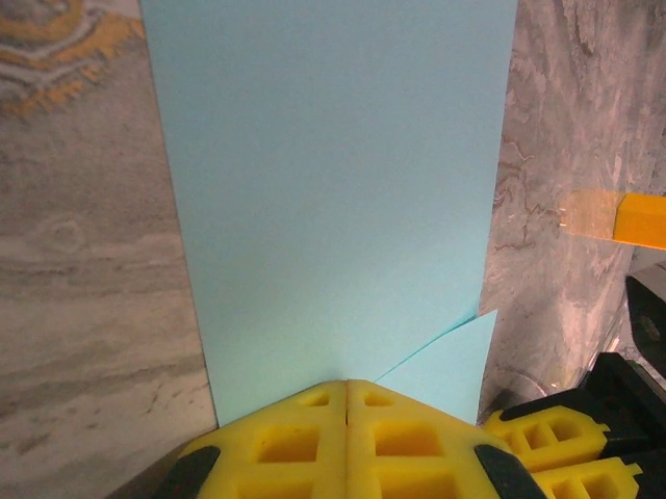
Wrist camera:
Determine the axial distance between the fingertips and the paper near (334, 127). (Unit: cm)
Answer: 0.9 cm
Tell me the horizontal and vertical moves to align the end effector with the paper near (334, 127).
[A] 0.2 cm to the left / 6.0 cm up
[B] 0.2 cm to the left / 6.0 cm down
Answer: A
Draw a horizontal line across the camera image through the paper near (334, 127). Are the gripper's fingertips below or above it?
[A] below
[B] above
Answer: A
